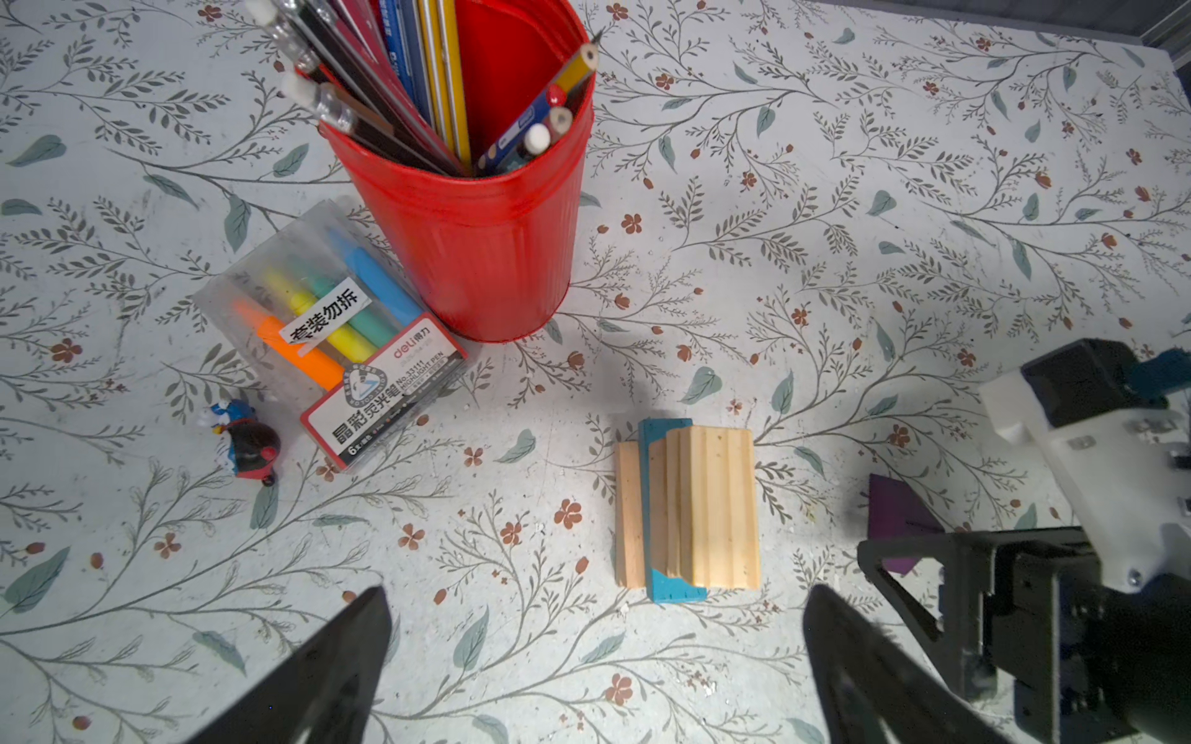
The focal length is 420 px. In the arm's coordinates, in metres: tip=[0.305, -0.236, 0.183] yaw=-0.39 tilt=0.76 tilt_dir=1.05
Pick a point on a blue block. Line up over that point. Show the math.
Blue block: at (667, 590)
Going straight down, the gripper lands at: (556, 546)
Offset right in the image ≈ 0.056 m
Offset up in the image ≈ -0.018 m
Image right, in the arm's axes = (cos(yaw), sin(yaw)) = (cos(-0.39), sin(-0.39)) = (0.925, -0.380)
Image up, in the arm's axes = (-sin(yaw), cos(yaw)) = (0.380, 0.925)
Move = offset right × image right + offset up × image up = 0.056 × (0.925, -0.380) + (-0.018) × (0.380, 0.925) = (0.045, -0.038) m
Goal = tip + move = (0.305, -0.236) + (0.045, -0.038) = (0.350, -0.274) m
Distance to move = √(0.045² + (-0.038)²) = 0.059 m
Already lined up (within 0.02 m)? 0.059 ≥ 0.02, so no
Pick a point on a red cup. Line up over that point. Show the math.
Red cup: at (481, 236)
Going straight down, the gripper lands at: (556, 546)
Offset right in the image ≈ -0.038 m
Offset up in the image ≈ 0.116 m
Image right, in the arm's axes = (cos(yaw), sin(yaw)) = (cos(-0.39), sin(-0.39)) = (0.925, -0.380)
Image up, in the arm's axes = (-sin(yaw), cos(yaw)) = (0.380, 0.925)
Move = offset right × image right + offset up × image up = -0.038 × (0.925, -0.380) + 0.116 × (0.380, 0.925) = (0.009, 0.122) m
Goal = tip + move = (0.305, -0.236) + (0.009, 0.122) = (0.314, -0.114) m
Distance to move = √(0.009² + 0.122²) = 0.122 m
Already lined up (within 0.02 m)? 0.122 ≥ 0.02, so no
